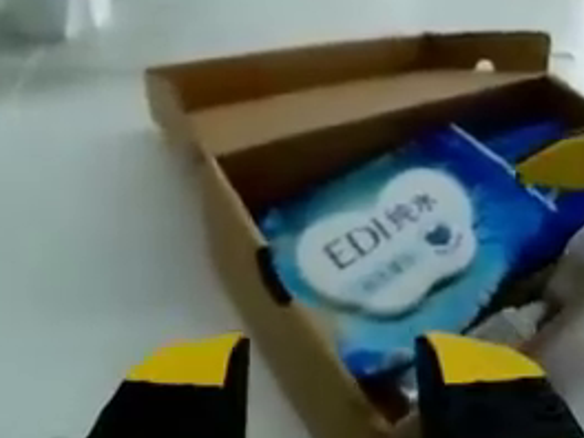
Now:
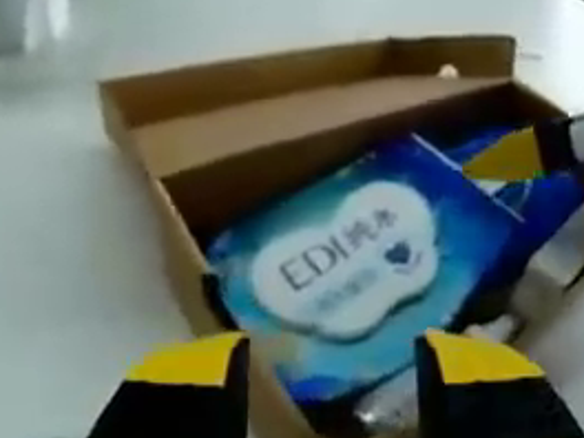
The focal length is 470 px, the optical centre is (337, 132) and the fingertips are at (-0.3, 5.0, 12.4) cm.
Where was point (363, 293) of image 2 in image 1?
[404, 273]
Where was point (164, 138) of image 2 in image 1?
[217, 121]
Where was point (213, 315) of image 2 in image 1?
[267, 289]
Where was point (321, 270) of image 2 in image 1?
[364, 251]
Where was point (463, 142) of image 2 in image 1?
[501, 134]
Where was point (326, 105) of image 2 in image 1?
[369, 94]
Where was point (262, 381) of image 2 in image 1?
[315, 353]
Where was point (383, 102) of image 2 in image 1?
[423, 93]
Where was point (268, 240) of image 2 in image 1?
[313, 221]
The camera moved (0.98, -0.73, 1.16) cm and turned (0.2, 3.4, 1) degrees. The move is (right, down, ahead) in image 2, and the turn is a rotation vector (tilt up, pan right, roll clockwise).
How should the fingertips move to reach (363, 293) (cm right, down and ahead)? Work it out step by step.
Match in image 1: (404, 273)
Lens distortion: too large to triangulate
Estimated depth ≈ 23.1 cm
Right of the camera ≈ 1.3 cm
Down from the camera ≈ 8.3 cm
Offset = (right, down, depth) − fingertips = (1.3, 8.3, 23.1) − (-0.3, 5.0, 12.4) = (1.6, 3.3, 10.7) cm
Would the fingertips close on that exact spot? no
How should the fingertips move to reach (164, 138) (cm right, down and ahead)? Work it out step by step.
Match in image 1: (217, 121)
Lens distortion: too large to triangulate
Estimated depth ≈ 29.2 cm
Right of the camera ≈ -11.2 cm
Down from the camera ≈ 0.4 cm
Offset = (right, down, depth) − fingertips = (-11.2, 0.4, 29.2) − (-0.3, 5.0, 12.4) = (-10.9, -4.6, 16.8) cm
Would the fingertips close on that exact spot? no
